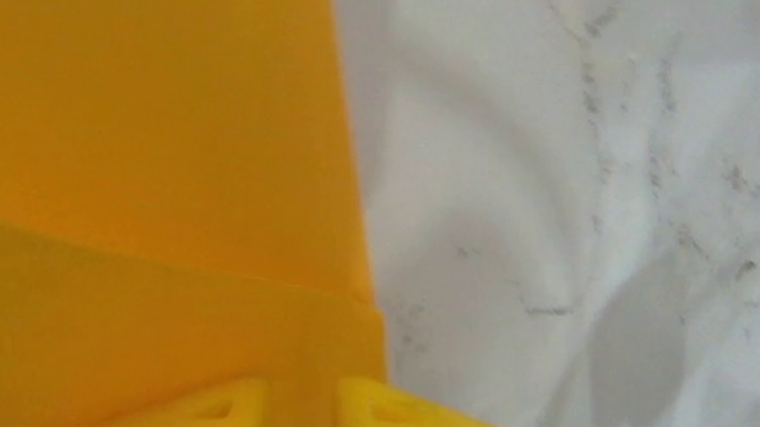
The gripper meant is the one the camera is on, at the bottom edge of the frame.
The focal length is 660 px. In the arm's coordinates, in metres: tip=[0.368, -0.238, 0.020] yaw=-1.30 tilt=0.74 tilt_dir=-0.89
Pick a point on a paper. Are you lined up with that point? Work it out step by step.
Paper: pixel (63, 107)
Where the gripper would land if lowered vertically: (285, 398)
Error right in the picture ≈ -0.029 m
Error up in the picture ≈ 0.044 m
Picture right, in the arm's axes = (cos(yaw), sin(yaw)) = (cos(-1.30), sin(-1.30)) = (0.267, -0.964)
Picture up, in the arm's axes = (-sin(yaw), cos(yaw)) = (0.964, 0.267)
Move = error right × picture right + error up × picture up = -0.029 × (0.267, -0.964) + 0.044 × (0.964, 0.267) = (0.035, 0.040) m
Goal = tip + move = (0.368, -0.238) + (0.035, 0.040) = (0.403, -0.198) m
Length of the move = √(0.035² + 0.040²) = 0.053 m
Lined up (within 0.02 m)? 0.053 ≥ 0.02, so no
